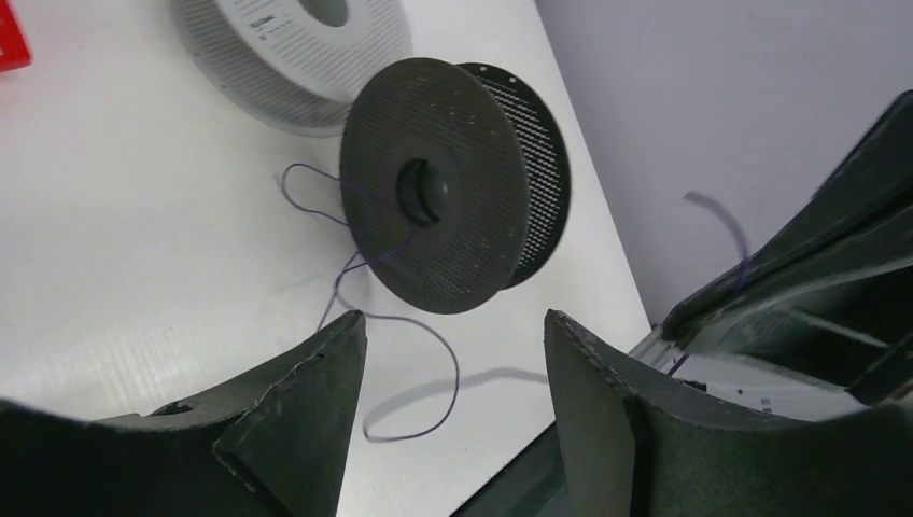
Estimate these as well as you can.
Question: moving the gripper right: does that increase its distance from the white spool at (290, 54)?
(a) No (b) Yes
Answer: b

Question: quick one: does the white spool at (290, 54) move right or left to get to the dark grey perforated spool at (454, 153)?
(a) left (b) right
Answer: b

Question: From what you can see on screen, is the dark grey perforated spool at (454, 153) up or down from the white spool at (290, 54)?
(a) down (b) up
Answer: a

